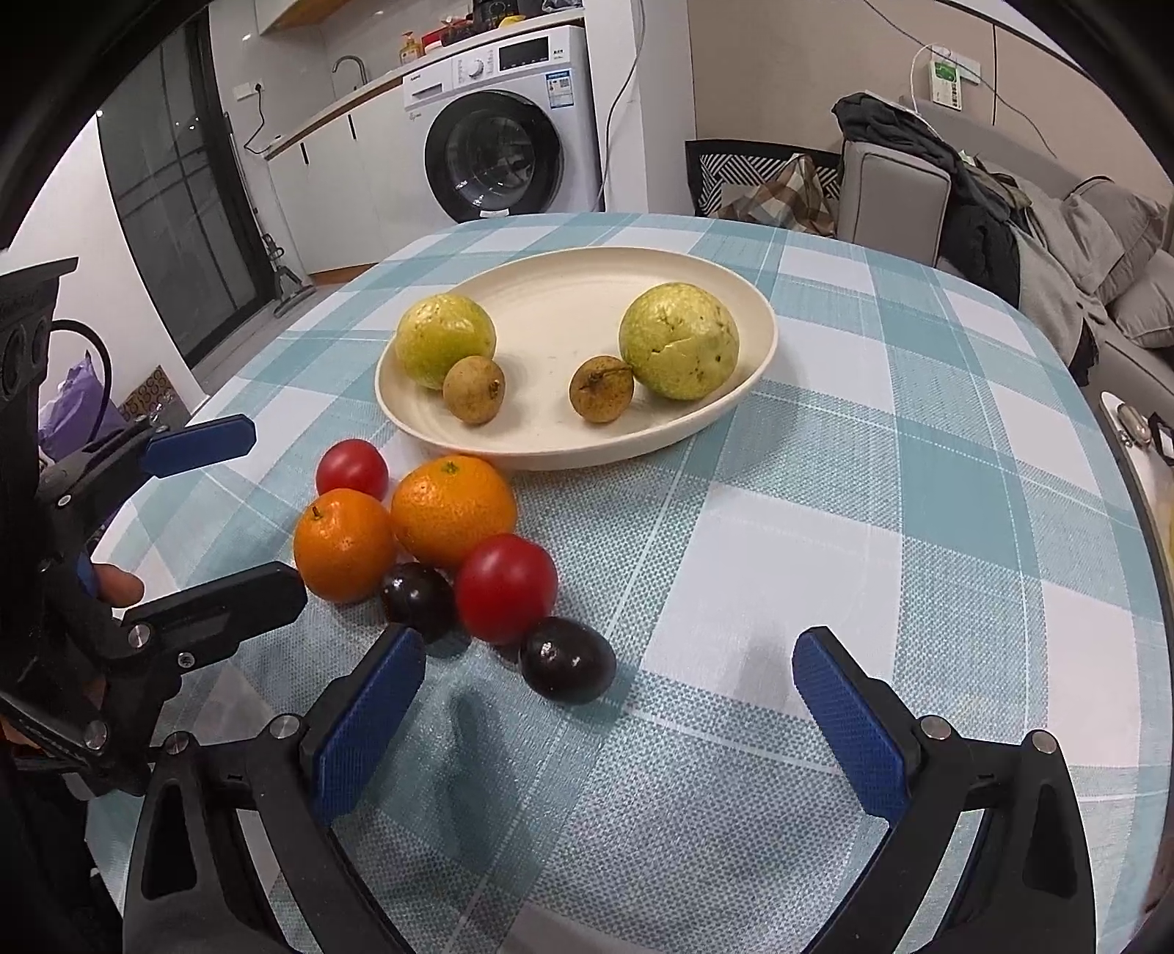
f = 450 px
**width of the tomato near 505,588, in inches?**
1.3 in

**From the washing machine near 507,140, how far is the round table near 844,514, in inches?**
60.9 in

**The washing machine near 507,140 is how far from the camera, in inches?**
42.0 in

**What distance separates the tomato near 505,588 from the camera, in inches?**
4.5 in

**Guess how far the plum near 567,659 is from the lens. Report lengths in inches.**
4.3 in

